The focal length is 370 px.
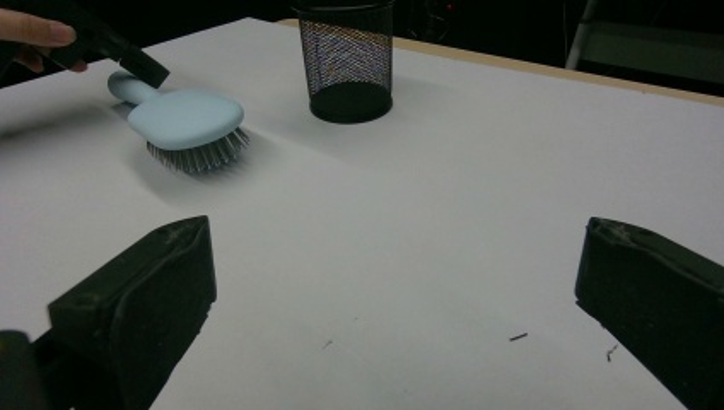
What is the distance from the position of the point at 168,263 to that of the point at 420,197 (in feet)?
0.69

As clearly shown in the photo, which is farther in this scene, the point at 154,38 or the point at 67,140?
the point at 154,38

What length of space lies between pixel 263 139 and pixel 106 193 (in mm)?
128

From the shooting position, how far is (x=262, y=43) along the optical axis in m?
0.53

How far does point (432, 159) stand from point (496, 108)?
0.363 feet

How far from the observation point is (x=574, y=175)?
0.27m

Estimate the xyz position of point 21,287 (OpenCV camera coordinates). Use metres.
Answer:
(-0.197, 0.048, 0.214)

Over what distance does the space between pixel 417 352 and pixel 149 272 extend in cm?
14.3

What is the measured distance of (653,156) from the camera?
0.29 meters

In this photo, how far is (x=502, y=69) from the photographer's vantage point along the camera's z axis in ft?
1.40

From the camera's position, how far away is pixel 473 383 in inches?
6.43

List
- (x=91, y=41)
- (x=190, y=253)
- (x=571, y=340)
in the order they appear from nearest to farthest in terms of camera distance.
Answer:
(x=190, y=253) < (x=571, y=340) < (x=91, y=41)

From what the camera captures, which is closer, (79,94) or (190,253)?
(190,253)

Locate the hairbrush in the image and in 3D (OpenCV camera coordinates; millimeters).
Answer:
(183, 117), at (-132, -66, 275)

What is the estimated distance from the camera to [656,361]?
0.07 m

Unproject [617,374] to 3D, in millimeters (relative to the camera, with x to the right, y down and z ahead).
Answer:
(114, 75, 163)

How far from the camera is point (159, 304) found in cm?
6.2

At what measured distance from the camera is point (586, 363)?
0.550 ft
